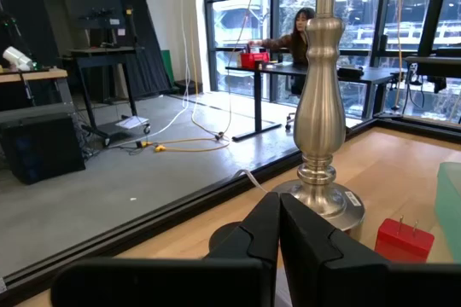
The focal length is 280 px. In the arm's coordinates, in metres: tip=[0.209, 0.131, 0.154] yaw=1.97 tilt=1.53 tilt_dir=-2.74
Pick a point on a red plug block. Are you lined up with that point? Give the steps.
Red plug block: pixel (405, 239)
Going straight down, the gripper lands: below the image
Offset right in the image ≈ 0.139 m
Offset up in the image ≈ 0.119 m
Image right, in the arm's axes = (cos(yaw), sin(yaw)) = (cos(1.97), sin(1.97)) = (-0.389, 0.921)
Image up, in the arm's axes = (-sin(yaw), cos(yaw)) = (-0.921, -0.389)
Move = offset right · image right + offset up · image up = 0.139 · (-0.389, 0.921) + 0.119 · (-0.921, -0.389) = (-0.164, 0.082) m
Target = tip + move = (0.209, 0.131) + (-0.164, 0.082) = (0.045, 0.213) m
Distance to move = √((-0.164)² + 0.082²) = 0.183 m
Lined up (within 0.02 m)? 0.183 ≥ 0.02, so no
